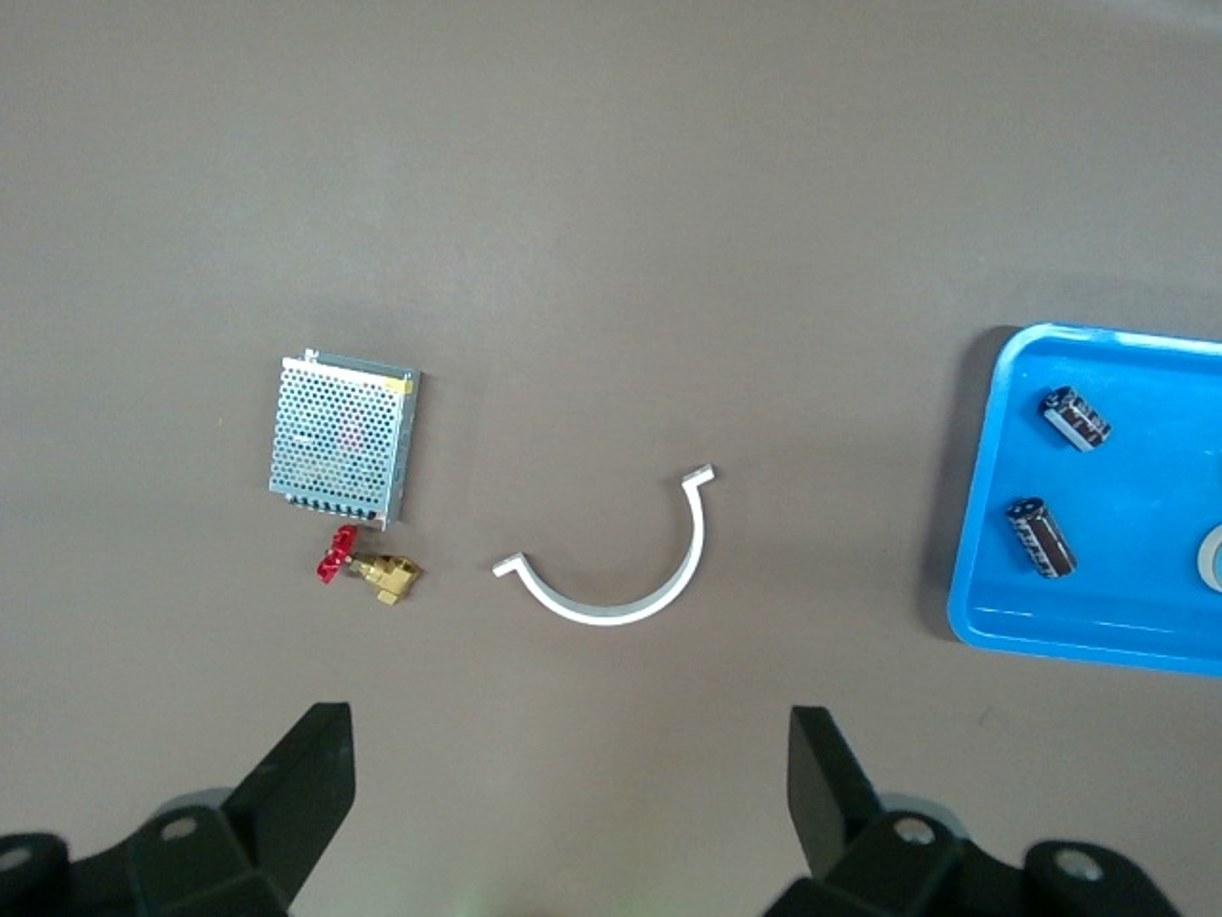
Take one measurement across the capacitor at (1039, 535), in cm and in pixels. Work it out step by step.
True span: about 6.8 cm
Edges: (1021, 501), (1062, 576)
Span in the image = sqrt((1062 - 1021)^2 + (576 - 501)^2) = 85 px
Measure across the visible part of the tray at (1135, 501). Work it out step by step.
True span: about 26.2 cm
Edges: (1082, 660), (1120, 332)
Span in the image = sqrt((1120 - 1082)^2 + (660 - 332)^2) = 330 px
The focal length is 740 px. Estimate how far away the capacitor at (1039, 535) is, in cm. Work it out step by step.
Depth = focal length * true span / span in the image = 740 * 6.8 / 85 = 59.2 cm
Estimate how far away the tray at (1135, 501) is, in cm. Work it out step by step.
Depth = focal length * true span / span in the image = 740 * 26.2 / 330 = 58.8 cm
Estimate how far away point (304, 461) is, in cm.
59.5
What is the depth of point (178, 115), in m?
0.586
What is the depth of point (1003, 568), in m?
0.619
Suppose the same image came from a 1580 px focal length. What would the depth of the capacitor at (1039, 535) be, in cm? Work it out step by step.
Depth = focal length * true span / span in the image = 1580 * 6.8 / 85 = 126.4 cm
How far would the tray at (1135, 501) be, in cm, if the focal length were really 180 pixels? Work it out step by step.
Depth = focal length * true span / span in the image = 180 * 26.2 / 330 = 14.3 cm
